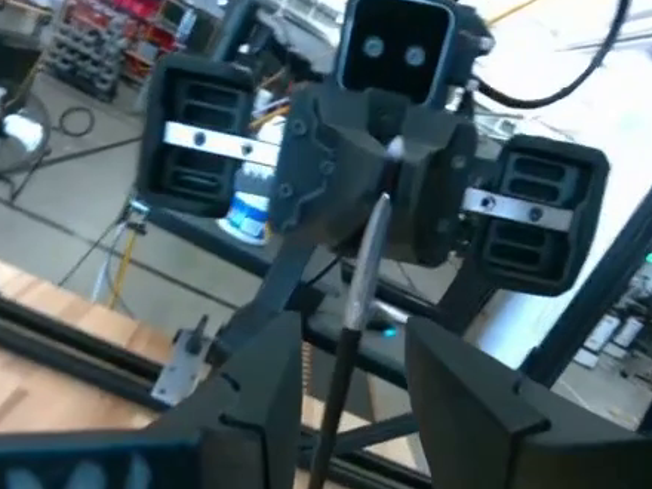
Range to the spot at x=282, y=217? Use centimeters. Roughly is fine. Return JSON.
=> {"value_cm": 18}
please estimate depth for the spot at x=393, y=42
Use centimeters. Roughly is fine. Return JSON.
=> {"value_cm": 21}
Estimate the distance between the camera and the spot at x=351, y=430. Use centimeters. Roughly is fine. Return JSON.
=> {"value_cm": 66}
Work out how far the spot at x=291, y=142 is from the camera's viewpoint. Use centimeters. Roughly is fine. Return JSON.
=> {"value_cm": 18}
